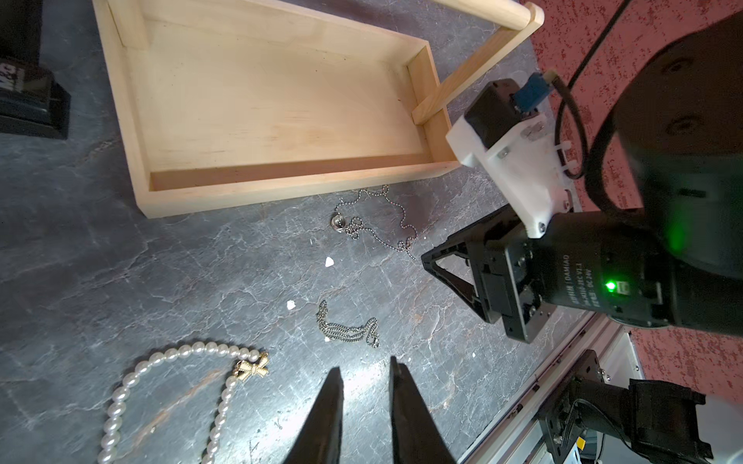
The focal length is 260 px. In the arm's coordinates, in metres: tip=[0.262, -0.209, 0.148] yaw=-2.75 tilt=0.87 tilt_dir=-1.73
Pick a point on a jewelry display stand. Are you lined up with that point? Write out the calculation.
Jewelry display stand: at (281, 100)
Going straight down, the gripper lands at: (278, 335)
Offset right in the picture ≈ -0.014 m
Offset up in the picture ≈ 0.194 m
Picture right, in the arm's axes = (cos(yaw), sin(yaw)) = (cos(-2.75), sin(-2.75)) = (-0.924, -0.382)
Picture up, in the arm's axes = (-sin(yaw), cos(yaw)) = (0.382, -0.924)
Move = offset right × picture right + offset up × picture up = -0.014 × (-0.924, -0.382) + 0.194 × (0.382, -0.924) = (0.087, -0.174) m
New position = tip + move = (0.262, -0.209) + (0.087, -0.174) = (0.349, -0.383) m
Length of the move = √(0.087² + (-0.174)²) = 0.195 m
Lined up (within 0.02 m)? 0.195 ≥ 0.02, so no
